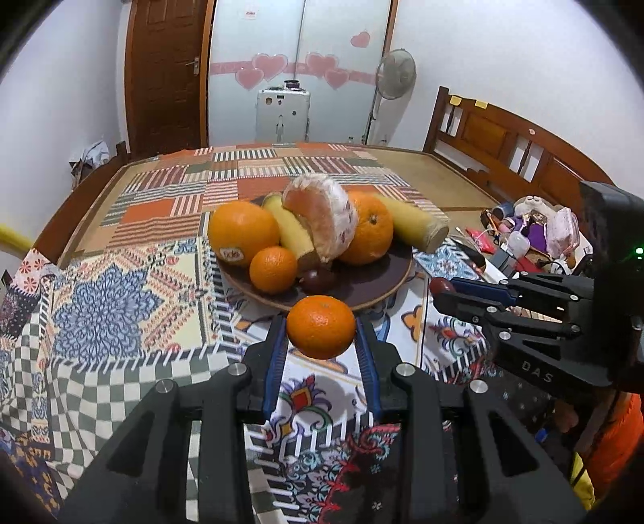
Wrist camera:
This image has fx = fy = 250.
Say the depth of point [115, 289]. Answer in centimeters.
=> 18.5
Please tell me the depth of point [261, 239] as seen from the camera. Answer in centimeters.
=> 18.8
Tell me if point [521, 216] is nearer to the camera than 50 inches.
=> Yes.
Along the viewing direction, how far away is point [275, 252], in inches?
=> 7.0
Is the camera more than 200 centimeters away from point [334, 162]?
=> No.
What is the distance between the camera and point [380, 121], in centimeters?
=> 186.3
